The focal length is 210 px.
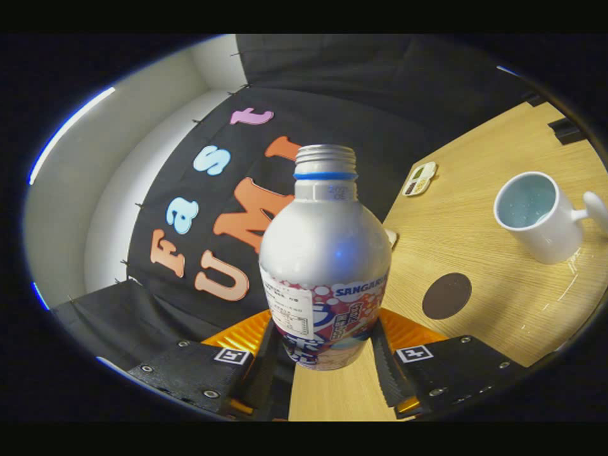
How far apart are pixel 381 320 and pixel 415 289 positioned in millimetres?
216

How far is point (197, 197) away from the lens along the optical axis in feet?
2.636

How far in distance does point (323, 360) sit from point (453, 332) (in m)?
0.154

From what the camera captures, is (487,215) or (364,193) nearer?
(487,215)

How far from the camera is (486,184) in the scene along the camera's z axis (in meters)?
0.200

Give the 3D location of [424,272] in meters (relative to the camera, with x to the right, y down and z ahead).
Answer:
(0.187, 0.077, 0.277)

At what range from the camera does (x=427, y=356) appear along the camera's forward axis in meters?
0.058

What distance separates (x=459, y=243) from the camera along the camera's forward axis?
0.732ft

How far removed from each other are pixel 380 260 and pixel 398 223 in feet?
1.565

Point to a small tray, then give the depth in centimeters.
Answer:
[420, 178], 46.5 centimeters

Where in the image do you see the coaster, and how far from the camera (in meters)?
(446, 296), 0.196 meters

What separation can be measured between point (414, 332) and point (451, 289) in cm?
16.2

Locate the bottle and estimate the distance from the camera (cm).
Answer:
[323, 253], 7.7 cm

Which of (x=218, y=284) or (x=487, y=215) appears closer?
(x=487, y=215)

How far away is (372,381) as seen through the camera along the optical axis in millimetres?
210

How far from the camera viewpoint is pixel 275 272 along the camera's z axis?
85 mm

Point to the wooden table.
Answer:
(515, 297)

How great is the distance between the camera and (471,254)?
189mm

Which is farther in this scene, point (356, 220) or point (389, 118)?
point (389, 118)

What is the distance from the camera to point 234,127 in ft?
2.513

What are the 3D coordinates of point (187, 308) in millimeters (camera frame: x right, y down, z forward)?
(-589, 450, 846)

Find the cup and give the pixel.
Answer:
(538, 215)
